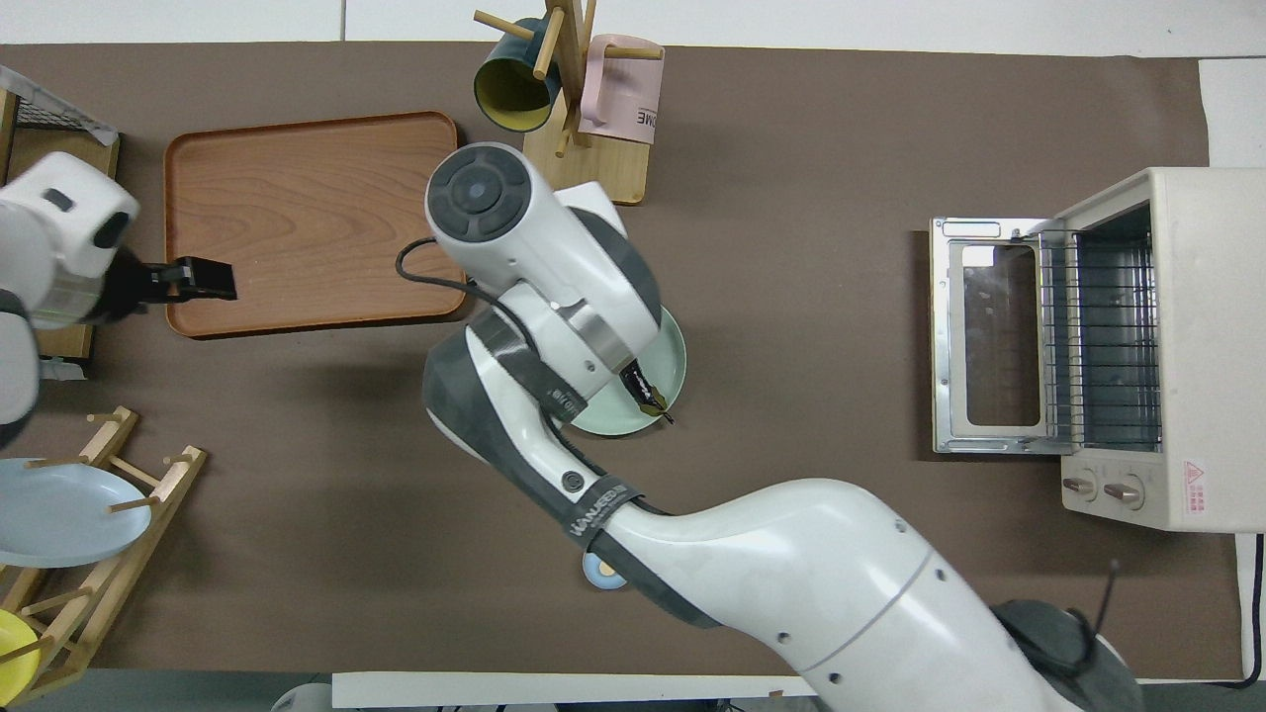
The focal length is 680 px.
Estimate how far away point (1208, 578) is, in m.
0.833
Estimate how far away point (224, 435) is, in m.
0.842
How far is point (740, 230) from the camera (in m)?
0.871
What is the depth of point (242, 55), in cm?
88.4
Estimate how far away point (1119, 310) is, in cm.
83.5
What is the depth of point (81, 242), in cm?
47.9
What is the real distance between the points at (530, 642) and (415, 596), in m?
0.150
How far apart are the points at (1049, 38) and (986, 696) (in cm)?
88.8
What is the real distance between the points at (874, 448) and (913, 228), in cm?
28.6
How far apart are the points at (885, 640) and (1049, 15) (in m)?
0.911
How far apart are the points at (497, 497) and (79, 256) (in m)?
0.491
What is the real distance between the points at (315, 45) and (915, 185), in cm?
80.2
